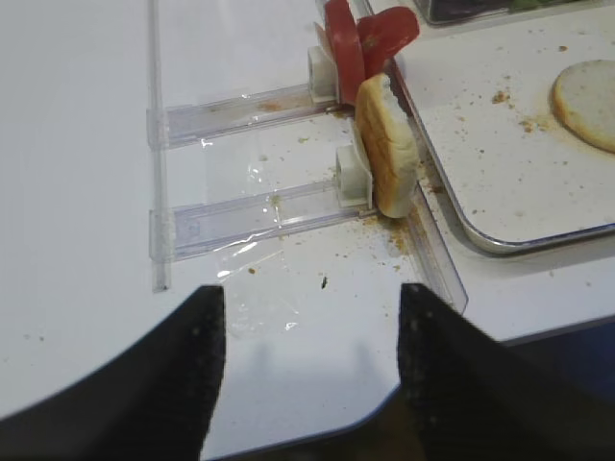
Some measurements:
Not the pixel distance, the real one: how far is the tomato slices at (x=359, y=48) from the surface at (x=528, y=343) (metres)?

0.215 metres

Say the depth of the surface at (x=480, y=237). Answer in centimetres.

29.6 centimetres

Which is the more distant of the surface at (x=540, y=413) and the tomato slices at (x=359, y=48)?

The tomato slices at (x=359, y=48)

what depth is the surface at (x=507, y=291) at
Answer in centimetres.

28.9 centimetres

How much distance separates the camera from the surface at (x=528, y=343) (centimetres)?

28.1 centimetres

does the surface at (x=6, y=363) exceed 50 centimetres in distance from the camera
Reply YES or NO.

NO

